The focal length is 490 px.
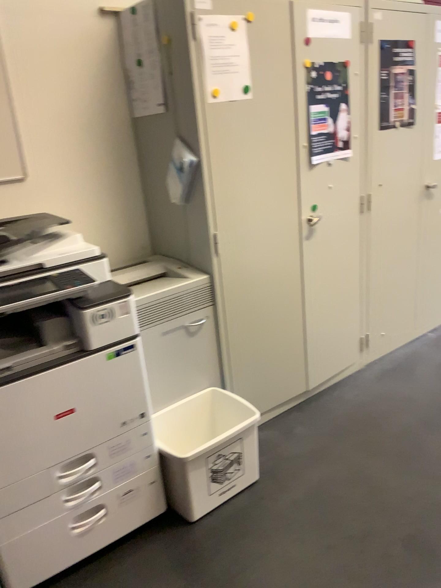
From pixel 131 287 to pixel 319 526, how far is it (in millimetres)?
1125

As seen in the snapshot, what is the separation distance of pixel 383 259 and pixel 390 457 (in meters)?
1.17

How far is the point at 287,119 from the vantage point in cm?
210

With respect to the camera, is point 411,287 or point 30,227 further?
point 411,287

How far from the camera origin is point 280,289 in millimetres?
2295

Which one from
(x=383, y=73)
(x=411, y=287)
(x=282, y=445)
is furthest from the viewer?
(x=411, y=287)

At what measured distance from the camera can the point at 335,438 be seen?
7.32 feet

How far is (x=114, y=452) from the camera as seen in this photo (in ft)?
5.49

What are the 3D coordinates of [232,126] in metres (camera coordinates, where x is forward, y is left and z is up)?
(1.95, -0.05, 0.64)

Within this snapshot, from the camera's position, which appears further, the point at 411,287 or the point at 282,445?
the point at 411,287

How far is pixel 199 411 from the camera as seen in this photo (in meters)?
2.12

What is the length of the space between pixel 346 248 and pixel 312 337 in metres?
0.50

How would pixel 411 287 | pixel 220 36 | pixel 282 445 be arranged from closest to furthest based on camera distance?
pixel 220 36
pixel 282 445
pixel 411 287

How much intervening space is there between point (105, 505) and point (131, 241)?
1.16m

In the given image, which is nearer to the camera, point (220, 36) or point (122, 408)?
point (122, 408)

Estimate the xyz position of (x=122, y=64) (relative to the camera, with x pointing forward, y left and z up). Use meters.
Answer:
(2.11, 0.42, 0.96)

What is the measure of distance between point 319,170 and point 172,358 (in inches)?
43.7

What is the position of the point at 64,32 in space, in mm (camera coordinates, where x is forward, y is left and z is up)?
(1963, 624, 1027)

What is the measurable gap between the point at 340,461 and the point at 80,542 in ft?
3.54

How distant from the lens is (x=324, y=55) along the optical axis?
216 cm

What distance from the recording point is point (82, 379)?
154 cm

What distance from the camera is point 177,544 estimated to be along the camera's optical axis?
1.75 meters

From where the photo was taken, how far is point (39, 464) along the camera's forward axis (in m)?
1.51
